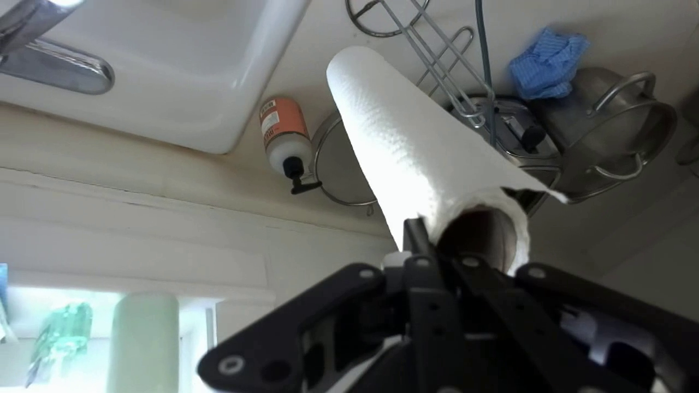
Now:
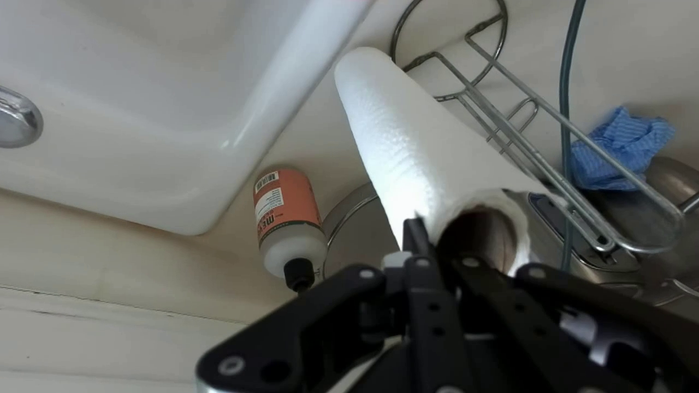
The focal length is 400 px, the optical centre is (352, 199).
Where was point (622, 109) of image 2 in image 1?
[546, 29]
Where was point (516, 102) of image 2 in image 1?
[453, 31]
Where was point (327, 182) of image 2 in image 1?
[313, 107]
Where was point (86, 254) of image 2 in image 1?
[152, 167]
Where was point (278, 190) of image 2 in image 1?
[275, 112]
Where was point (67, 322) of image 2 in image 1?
[147, 209]
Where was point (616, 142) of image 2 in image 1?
[542, 57]
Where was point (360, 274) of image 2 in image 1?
on the gripper
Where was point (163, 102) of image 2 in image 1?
[189, 56]
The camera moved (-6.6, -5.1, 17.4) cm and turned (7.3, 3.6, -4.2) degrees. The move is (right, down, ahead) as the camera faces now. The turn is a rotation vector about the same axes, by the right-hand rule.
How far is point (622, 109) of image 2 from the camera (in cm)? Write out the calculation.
Same point in image 1: (546, 29)
Lens distortion: small
Corrected for the turn = (546, 29) rotated by (-7.3, -3.6, 4.2) degrees = (518, 103)
Disparity in x = 518 − 622 = -104 px
Pixels from centre = 518 − 352 = 166 px
Depth = (focal length × move right − pixels from centre × move ahead) ÷ disparity = (400 × (-6.6) − 166 × 17.4) ÷ (-104) = (-2640 − 2888.4) ÷ (-104) = -5528.4 ÷ (-104) = 53.2 cm
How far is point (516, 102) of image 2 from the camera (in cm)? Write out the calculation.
Same point in image 1: (453, 31)
Lens distortion: small
Corrected for the turn = (453, 31) rotated by (-7.3, -3.6, 4.2) degrees = (432, 96)
Disparity in x = 432 − 516 = -84 px
Pixels from centre = 432 − 352 = 80 px
Depth = (focal length × move right − pixels from centre × move ahead) ÷ disparity = (400 × (-6.6) − 80 × 17.4) ÷ (-84) = (-2640 − 1392) ÷ (-84) = -4032 ÷ (-84) = 48.0 cm
